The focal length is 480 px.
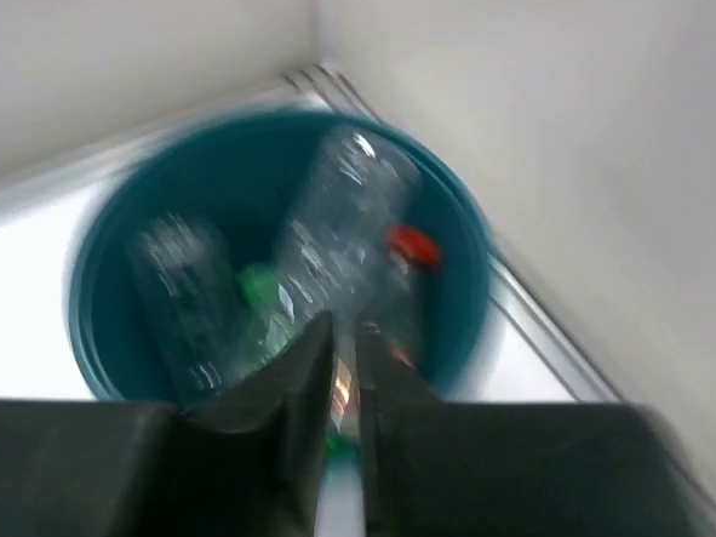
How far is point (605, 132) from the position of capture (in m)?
0.408

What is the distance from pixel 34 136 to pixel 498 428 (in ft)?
2.524

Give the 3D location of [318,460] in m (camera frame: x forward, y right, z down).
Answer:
(0.096, -0.008, 0.038)

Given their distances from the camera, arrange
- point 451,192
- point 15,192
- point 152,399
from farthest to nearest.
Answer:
point 15,192 > point 451,192 > point 152,399

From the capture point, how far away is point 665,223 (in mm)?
396

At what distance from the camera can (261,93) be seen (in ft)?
2.410

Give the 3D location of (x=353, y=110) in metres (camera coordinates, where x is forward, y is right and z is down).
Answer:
(0.725, -0.008, -0.241)

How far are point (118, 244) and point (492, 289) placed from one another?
23.3 centimetres

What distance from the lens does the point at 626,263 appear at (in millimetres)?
453

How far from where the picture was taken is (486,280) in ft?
0.938

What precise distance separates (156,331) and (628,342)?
1.504ft

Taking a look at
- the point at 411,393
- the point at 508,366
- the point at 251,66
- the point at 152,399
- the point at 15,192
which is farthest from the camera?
the point at 251,66

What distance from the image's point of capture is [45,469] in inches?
1.22

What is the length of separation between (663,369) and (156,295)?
0.476 metres

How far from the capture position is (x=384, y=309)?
330 millimetres

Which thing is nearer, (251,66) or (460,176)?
(460,176)

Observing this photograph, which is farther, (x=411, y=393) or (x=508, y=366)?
(x=508, y=366)

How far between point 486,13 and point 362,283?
0.321 m

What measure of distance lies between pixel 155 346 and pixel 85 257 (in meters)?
0.084

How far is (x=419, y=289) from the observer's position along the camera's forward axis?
1.144ft

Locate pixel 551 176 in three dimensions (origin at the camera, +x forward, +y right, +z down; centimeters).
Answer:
(48.6, 20.0, -9.5)

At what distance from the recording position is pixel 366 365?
0.098 m

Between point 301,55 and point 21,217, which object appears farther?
point 301,55
